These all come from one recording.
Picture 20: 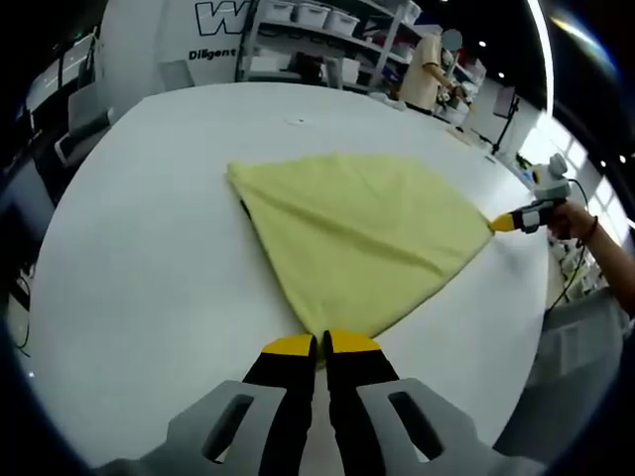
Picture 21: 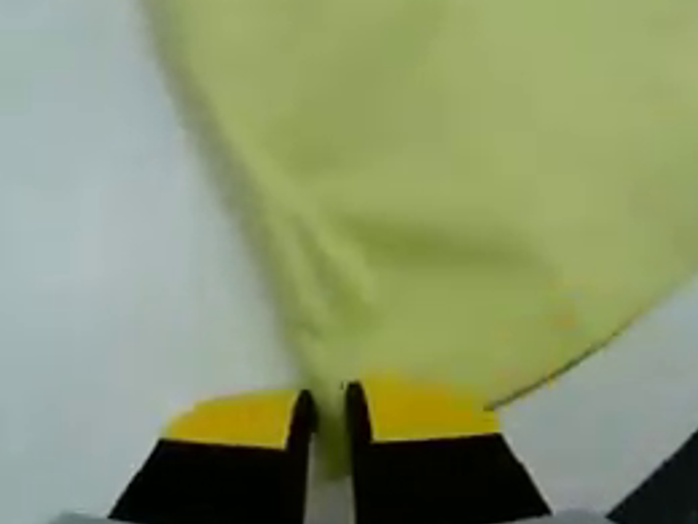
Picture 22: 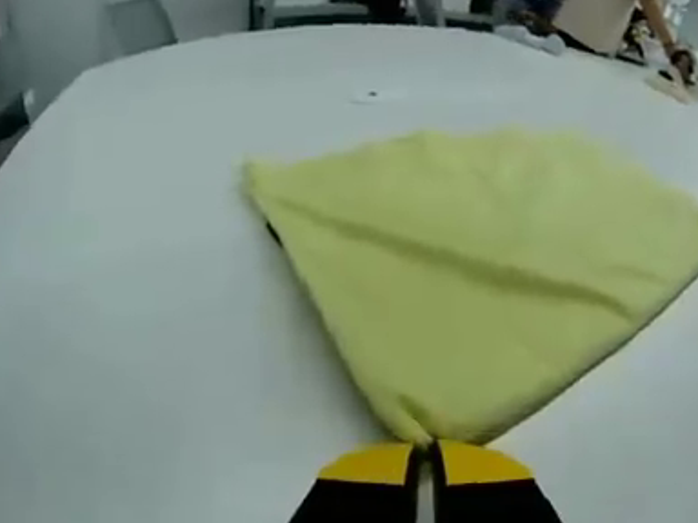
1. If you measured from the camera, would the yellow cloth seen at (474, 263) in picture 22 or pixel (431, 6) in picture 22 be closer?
yellow cloth seen at (474, 263) in picture 22
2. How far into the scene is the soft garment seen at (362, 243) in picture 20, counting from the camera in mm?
183
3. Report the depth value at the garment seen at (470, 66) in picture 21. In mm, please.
154
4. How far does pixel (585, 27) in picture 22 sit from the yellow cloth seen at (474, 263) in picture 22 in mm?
1602
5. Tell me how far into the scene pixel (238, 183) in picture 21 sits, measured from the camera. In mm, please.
139
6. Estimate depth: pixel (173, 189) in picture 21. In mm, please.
137
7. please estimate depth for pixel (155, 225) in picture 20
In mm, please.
152
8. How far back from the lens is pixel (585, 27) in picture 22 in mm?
1139
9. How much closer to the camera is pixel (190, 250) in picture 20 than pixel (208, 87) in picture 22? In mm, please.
294
